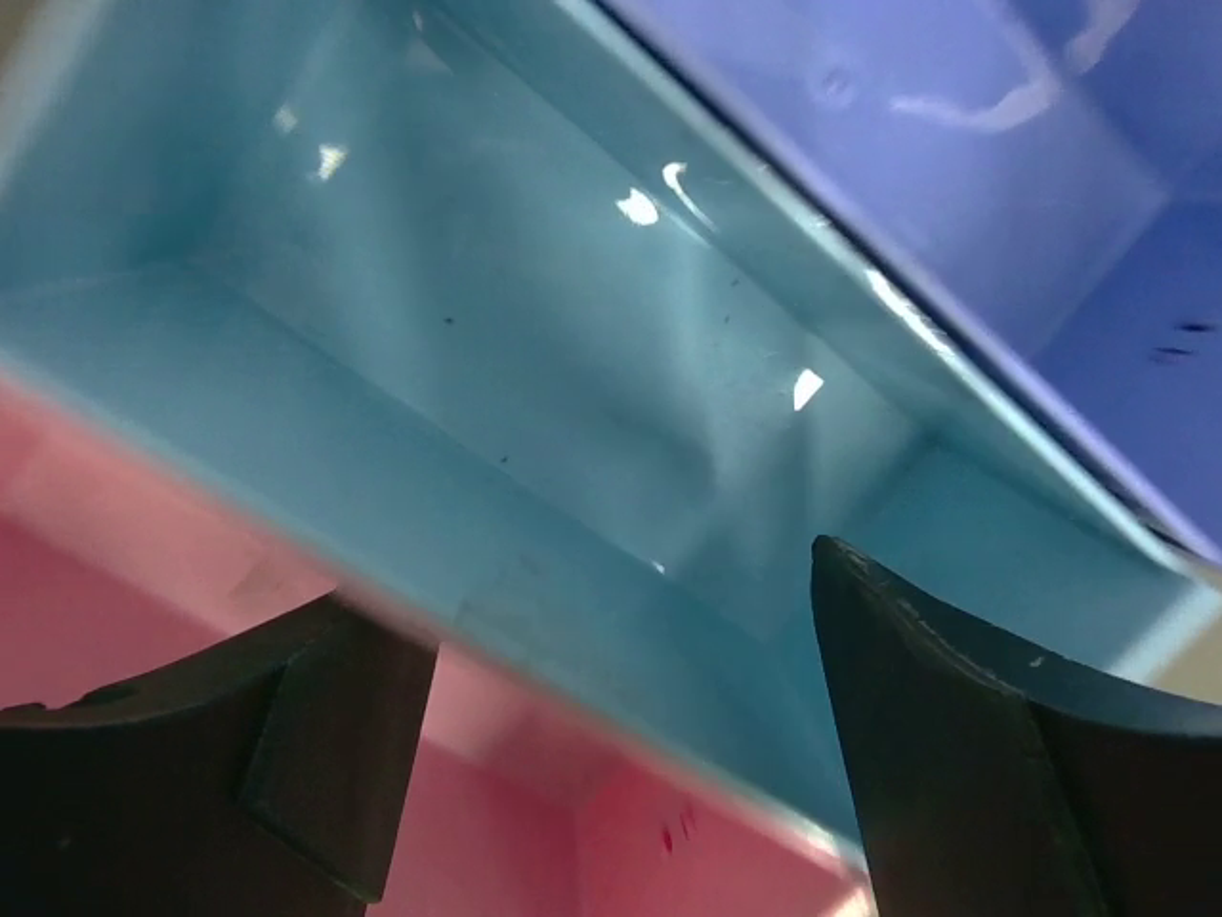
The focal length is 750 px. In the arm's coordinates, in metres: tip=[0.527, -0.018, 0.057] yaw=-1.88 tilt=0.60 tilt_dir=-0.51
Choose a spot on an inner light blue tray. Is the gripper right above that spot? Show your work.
Inner light blue tray: at (422, 276)
Spot straight below the gripper: (611, 508)
Gap right in the image ≈ -0.038 m
Gap up in the image ≈ 0.054 m
Image right, in the arm's axes = (cos(yaw), sin(yaw)) = (cos(-1.88), sin(-1.88)) = (-0.304, -0.953)
Image up, in the arm's axes = (-sin(yaw), cos(yaw)) = (0.953, -0.304)
Move = gap right × image right + gap up × image up = -0.038 × (-0.304, -0.953) + 0.054 × (0.953, -0.304) = (0.063, 0.020) m
Target = tip + move = (0.527, -0.018) + (0.063, 0.020) = (0.590, 0.002) m
Distance to move = √(0.063² + 0.020²) = 0.066 m
Lined up (within 0.02 m)? 0.066 ≥ 0.02, so no
